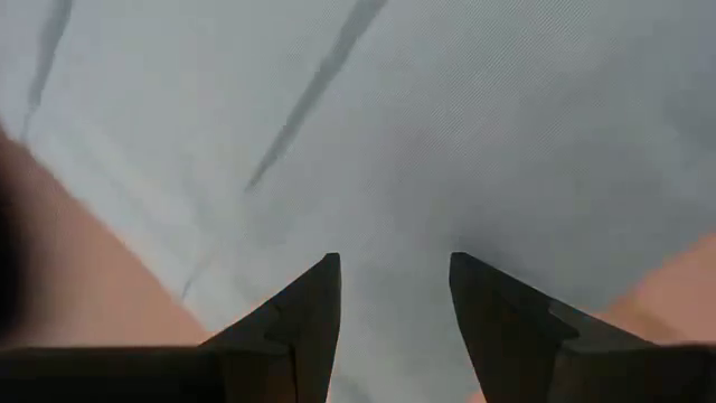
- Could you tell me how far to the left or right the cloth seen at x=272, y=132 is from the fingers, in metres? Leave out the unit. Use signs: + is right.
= -0.044
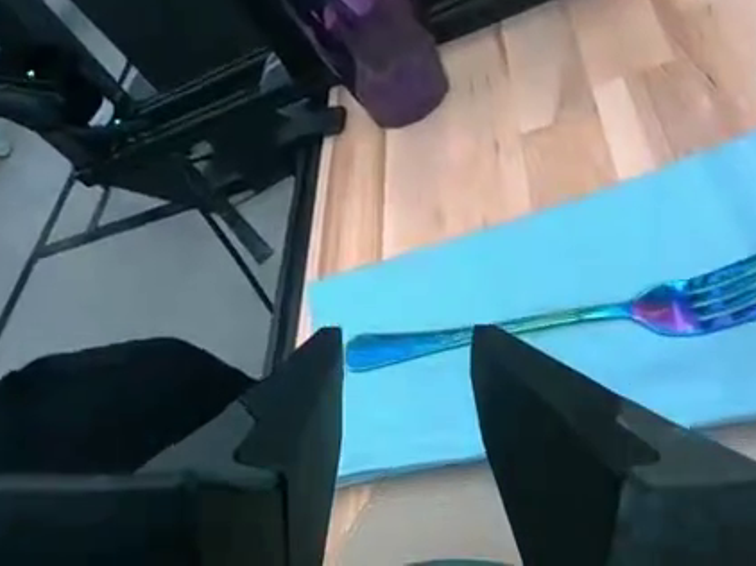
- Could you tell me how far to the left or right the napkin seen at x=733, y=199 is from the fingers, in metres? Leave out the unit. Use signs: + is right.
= 0.146
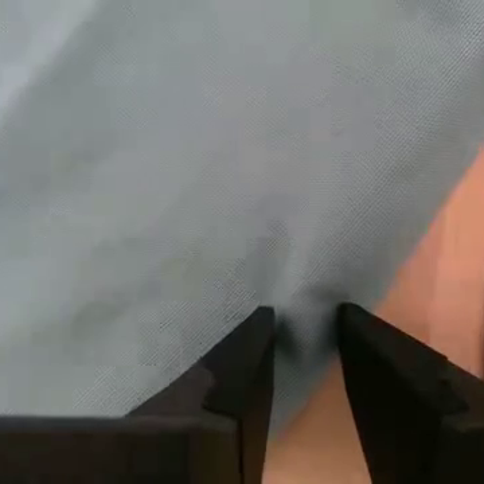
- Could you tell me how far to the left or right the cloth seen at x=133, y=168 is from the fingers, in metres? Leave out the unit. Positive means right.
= -0.047
